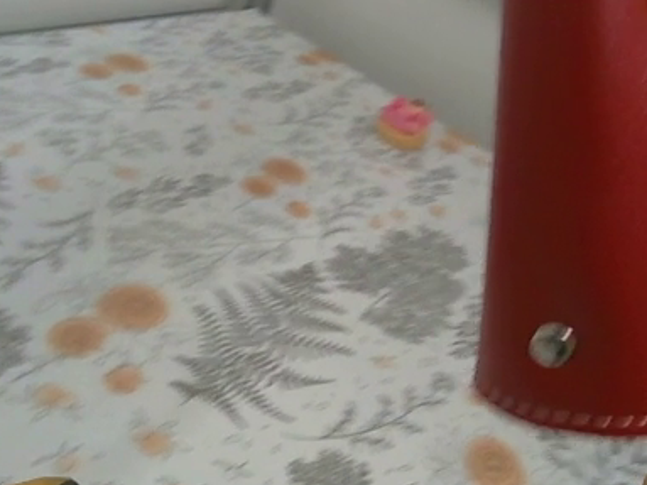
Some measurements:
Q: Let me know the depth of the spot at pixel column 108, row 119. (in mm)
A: Approximately 561 millimetres.
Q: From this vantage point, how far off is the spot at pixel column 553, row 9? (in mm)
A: The camera is 95 millimetres from the spot at pixel column 553, row 9.
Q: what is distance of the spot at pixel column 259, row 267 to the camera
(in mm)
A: About 470 millimetres from the camera.
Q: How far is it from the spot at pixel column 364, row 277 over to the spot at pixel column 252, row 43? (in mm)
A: Around 400 millimetres, point to point.
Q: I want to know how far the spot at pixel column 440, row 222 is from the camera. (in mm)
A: Estimated at 593 millimetres.
